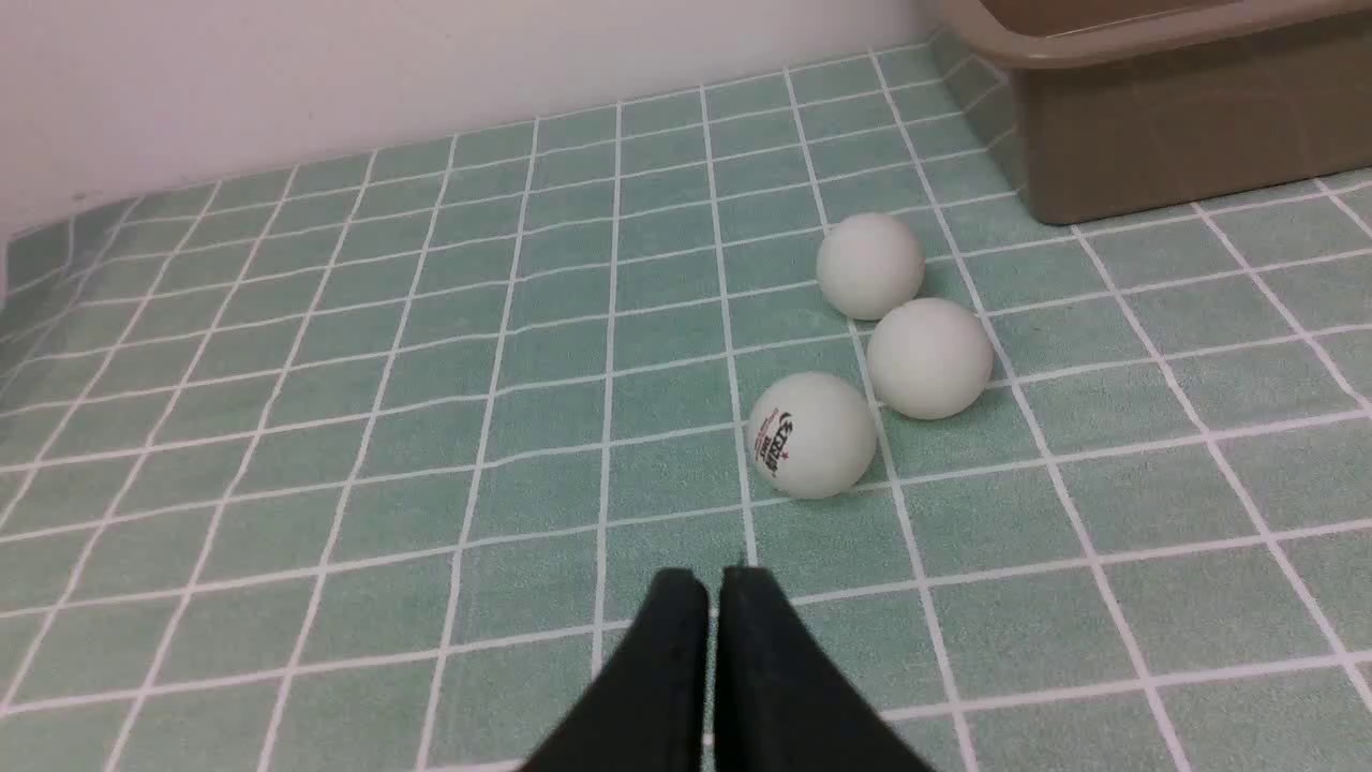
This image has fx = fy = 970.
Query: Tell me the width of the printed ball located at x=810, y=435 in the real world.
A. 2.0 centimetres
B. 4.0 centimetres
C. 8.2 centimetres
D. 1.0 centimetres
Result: B
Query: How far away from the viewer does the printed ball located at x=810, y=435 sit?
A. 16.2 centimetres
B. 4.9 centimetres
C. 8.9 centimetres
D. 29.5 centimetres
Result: D
